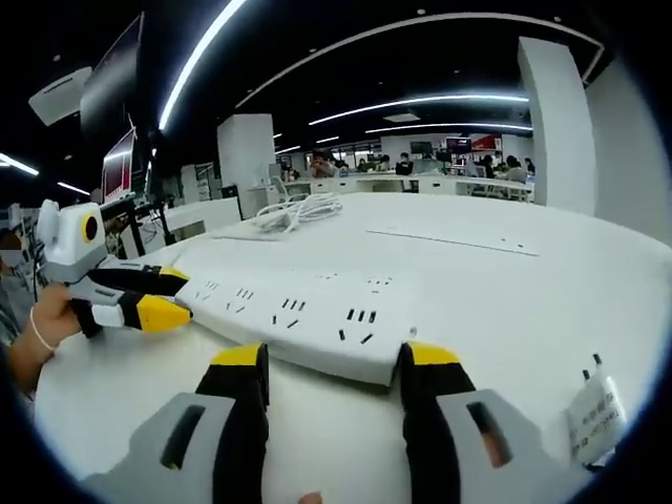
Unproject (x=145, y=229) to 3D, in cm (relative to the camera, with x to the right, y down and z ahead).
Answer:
(-156.4, -17.4, 132.7)

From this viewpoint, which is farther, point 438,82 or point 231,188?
point 231,188

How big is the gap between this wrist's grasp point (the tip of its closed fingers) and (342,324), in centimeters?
1.2

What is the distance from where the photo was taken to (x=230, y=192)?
4.198 m

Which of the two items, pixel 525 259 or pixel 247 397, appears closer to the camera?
pixel 247 397

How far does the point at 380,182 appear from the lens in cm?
267.9

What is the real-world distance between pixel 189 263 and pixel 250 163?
455.3 cm

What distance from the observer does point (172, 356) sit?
13.1cm

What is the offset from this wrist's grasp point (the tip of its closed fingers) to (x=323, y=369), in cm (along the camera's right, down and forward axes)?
(-1.8, 1.3, -1.4)

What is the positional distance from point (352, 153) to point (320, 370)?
5.613 metres

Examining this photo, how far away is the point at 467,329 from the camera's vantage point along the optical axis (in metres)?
0.137

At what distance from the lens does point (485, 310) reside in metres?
0.151

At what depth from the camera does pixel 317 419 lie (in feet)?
0.305

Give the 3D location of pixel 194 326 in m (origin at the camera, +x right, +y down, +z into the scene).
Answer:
(-0.134, 0.072, 0.172)

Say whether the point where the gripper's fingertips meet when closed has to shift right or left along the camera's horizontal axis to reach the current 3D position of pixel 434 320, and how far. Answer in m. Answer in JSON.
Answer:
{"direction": "right", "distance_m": 0.066}

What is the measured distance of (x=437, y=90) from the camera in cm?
319.2

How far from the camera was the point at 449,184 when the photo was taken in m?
1.914

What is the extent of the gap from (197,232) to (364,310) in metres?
2.077

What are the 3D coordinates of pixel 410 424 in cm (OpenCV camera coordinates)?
(2.9, 6.8, 6.3)

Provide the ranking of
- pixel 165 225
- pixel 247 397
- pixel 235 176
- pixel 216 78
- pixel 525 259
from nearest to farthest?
1. pixel 247 397
2. pixel 525 259
3. pixel 165 225
4. pixel 216 78
5. pixel 235 176

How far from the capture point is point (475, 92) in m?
2.761

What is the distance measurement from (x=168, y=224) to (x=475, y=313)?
2.090m

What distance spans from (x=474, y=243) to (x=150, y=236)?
2.051 meters

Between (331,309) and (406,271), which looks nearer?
(331,309)

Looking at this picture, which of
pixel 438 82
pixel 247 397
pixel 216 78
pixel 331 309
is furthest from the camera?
pixel 438 82

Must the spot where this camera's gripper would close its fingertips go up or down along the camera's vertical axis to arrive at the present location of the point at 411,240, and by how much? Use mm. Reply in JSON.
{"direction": "up", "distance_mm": 70}

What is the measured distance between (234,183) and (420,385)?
484.6 cm
